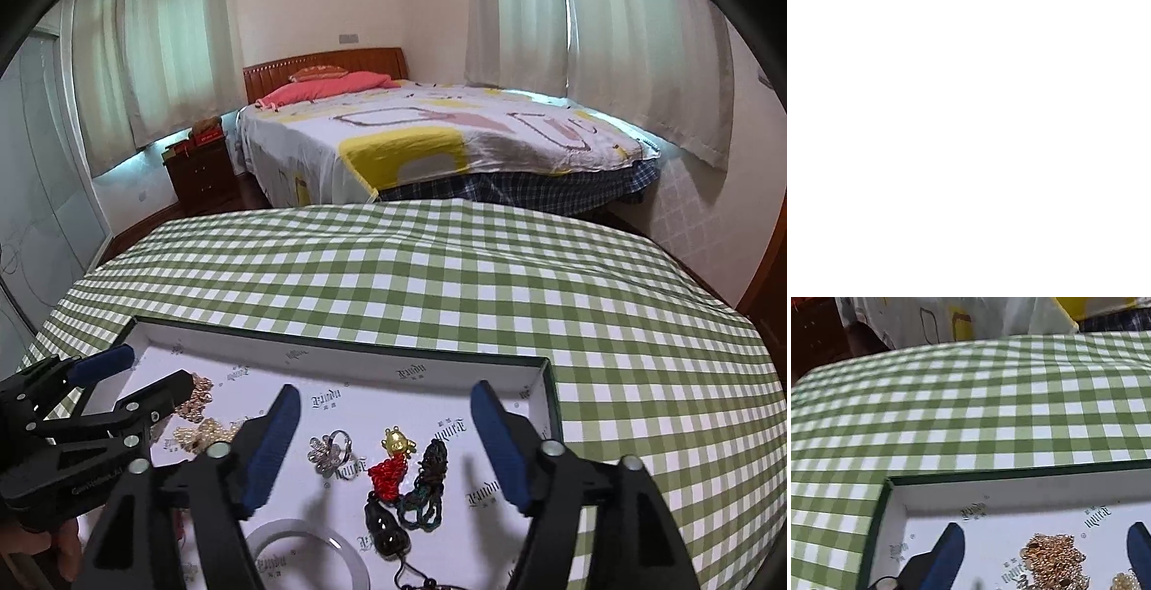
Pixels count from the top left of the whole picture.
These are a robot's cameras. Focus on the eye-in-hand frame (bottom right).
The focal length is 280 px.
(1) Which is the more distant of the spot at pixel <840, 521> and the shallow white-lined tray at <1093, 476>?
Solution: the spot at pixel <840, 521>
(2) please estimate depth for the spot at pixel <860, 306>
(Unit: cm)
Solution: 138.2 cm
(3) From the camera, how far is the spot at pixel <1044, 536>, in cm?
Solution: 15.3 cm
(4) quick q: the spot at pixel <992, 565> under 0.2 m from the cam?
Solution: yes
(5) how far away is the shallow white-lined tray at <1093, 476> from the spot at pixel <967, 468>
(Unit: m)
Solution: 0.091 m
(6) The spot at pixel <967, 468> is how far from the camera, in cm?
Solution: 20.5 cm
